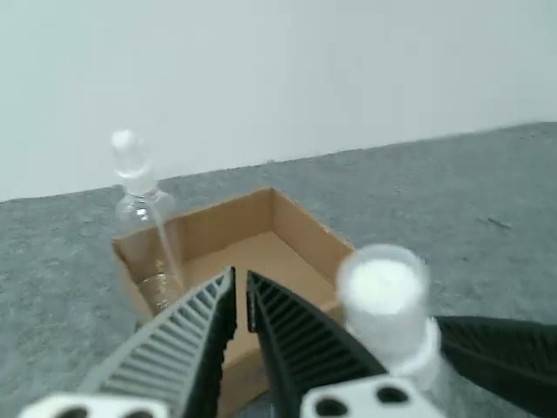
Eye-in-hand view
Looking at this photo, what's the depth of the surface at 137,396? I'd say 0.074 m.
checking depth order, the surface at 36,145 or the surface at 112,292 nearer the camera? The surface at 112,292 is nearer.
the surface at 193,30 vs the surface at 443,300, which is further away Looks like the surface at 193,30.
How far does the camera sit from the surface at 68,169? Its depth is about 0.549 m.
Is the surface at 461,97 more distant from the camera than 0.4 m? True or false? True
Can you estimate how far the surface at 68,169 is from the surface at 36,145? Estimated: 0.049 m.
